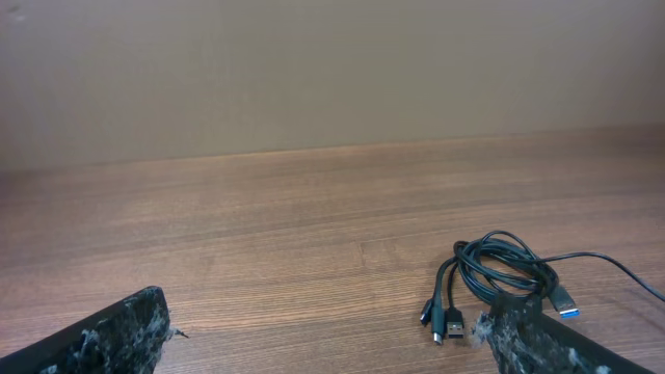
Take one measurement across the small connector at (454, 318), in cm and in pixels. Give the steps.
Physical span ≈ 2.5 cm
Edges: (453, 307), (456, 337)
Span in the image = √((456 - 453)² + (337 - 307)²) = 30 px
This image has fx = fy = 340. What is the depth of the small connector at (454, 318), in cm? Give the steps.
Distance = focal length · physical span / span in the image = 340 · 2.5 / 30 = 28.3 cm
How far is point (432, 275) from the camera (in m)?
0.337
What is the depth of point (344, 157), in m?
0.585
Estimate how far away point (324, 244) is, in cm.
38.5
